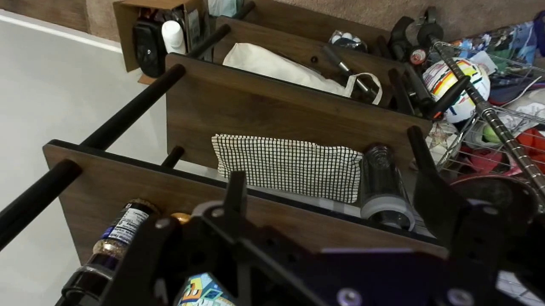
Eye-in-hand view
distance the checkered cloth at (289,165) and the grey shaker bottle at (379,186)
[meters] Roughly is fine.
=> 0.25 m
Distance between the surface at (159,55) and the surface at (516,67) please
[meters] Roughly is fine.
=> 1.41 m
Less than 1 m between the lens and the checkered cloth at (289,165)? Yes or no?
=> yes
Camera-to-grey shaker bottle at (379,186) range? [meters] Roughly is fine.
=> 0.66 m
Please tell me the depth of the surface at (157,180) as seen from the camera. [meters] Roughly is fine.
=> 0.41 m
